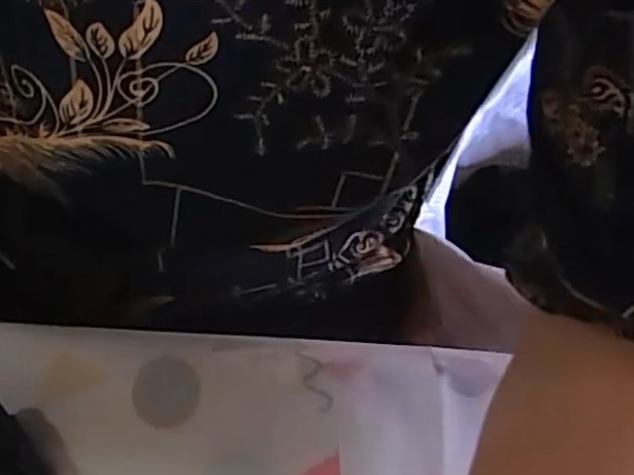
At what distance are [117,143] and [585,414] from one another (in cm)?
20.4

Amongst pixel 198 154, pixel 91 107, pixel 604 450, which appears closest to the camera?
pixel 604 450

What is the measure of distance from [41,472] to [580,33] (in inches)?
10.24

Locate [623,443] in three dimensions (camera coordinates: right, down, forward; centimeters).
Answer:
(9.0, 6.2, 23.1)

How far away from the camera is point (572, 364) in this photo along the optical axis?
262 millimetres

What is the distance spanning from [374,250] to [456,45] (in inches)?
8.74

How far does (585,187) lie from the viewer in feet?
0.804

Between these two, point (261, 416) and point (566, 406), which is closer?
point (566, 406)

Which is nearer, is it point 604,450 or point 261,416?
point 604,450

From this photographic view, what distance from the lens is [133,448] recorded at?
0.307 metres

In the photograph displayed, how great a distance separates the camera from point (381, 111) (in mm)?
272

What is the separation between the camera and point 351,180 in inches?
11.85

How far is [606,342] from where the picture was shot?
0.253 metres

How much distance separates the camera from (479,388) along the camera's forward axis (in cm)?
34.6

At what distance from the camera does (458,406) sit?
341 mm

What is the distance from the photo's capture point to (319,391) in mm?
332

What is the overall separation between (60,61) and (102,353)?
14.0 cm

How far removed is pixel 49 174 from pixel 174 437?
136mm

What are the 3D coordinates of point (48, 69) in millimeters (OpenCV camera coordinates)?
(-104, -65, 257)

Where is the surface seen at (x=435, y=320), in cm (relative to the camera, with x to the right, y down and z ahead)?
(7.7, 5.6, 49.8)

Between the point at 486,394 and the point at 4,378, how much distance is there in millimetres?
224

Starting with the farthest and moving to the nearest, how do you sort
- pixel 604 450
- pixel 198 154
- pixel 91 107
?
pixel 198 154
pixel 91 107
pixel 604 450

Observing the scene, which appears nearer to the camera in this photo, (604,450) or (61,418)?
(604,450)
